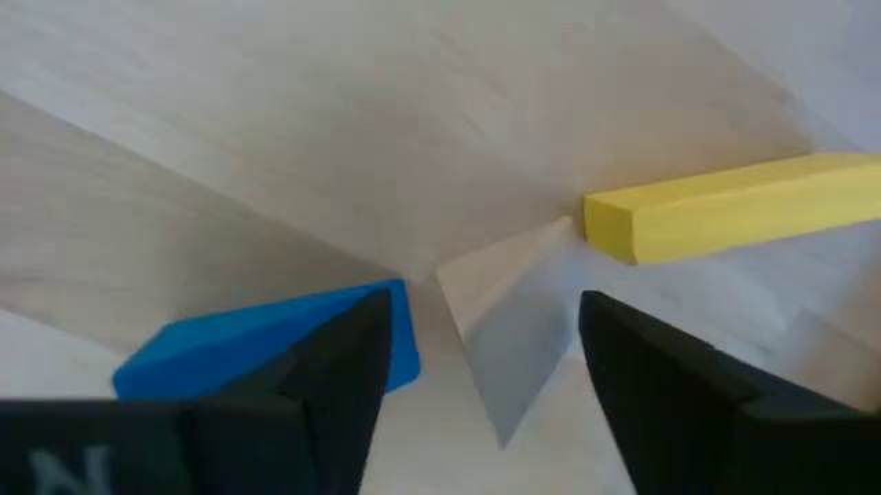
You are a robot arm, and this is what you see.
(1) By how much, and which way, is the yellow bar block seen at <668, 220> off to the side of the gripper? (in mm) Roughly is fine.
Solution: Right: 39 millimetres.
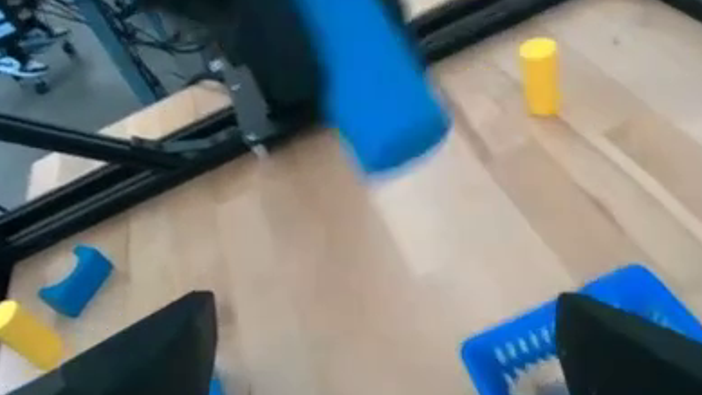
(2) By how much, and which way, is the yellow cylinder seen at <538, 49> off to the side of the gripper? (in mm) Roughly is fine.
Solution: Right: 151 millimetres.
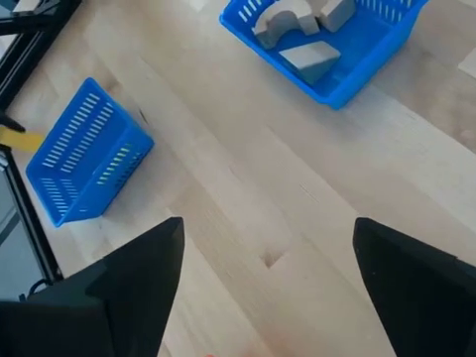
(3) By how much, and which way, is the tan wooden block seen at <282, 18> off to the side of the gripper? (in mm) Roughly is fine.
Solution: Right: 25 millimetres.
